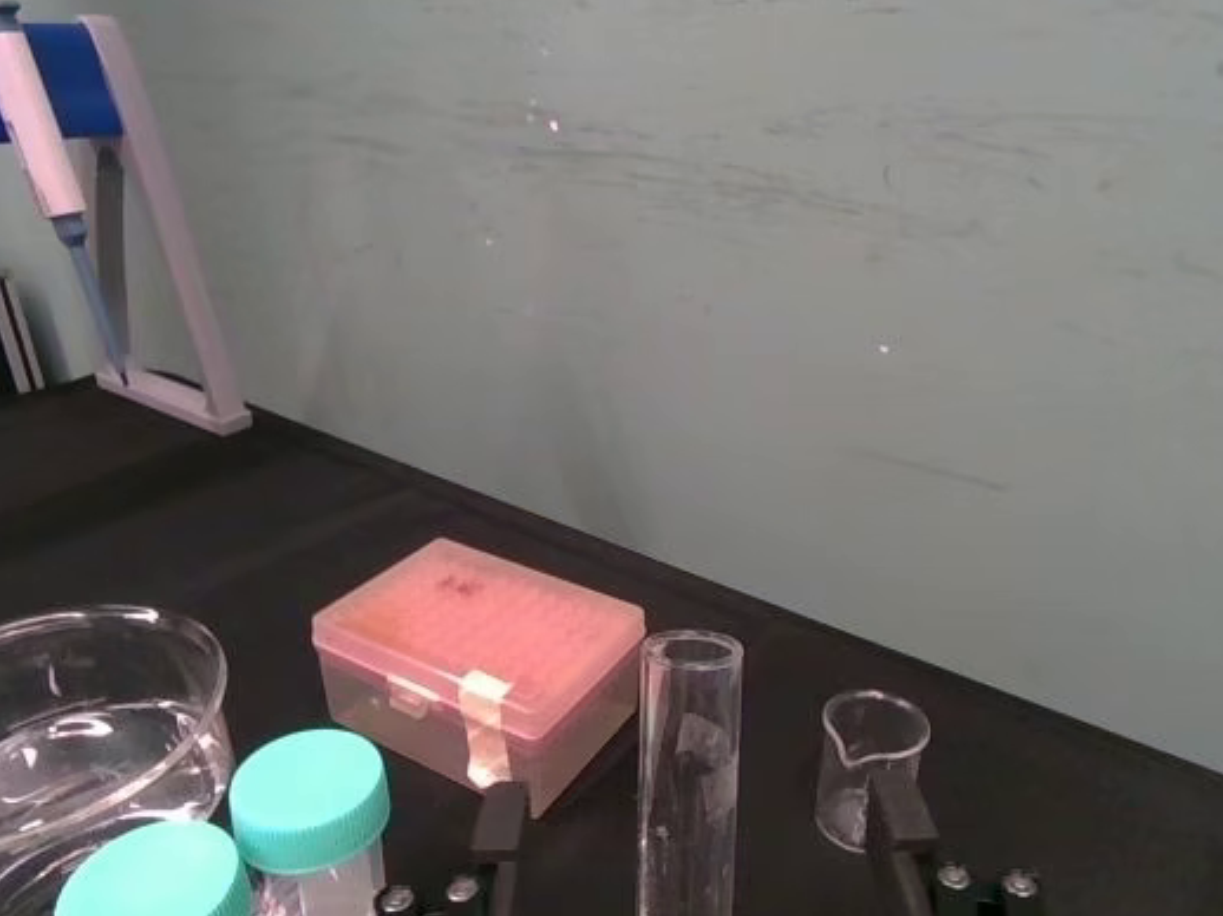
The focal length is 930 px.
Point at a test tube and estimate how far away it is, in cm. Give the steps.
Pixel: (692, 669)
Edge pixels: (640, 816), (735, 817)
Span in pixels = sqrt((735 - 640)^2 + (817 - 816)^2) = 95 px
Physical span: about 1.7 cm
Depth = focal length * physical span / span in pixels = 930 * 1.7 / 95 = 16.6 cm
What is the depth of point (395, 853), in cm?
34.8
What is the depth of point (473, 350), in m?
0.974
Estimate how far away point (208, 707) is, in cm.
24.5
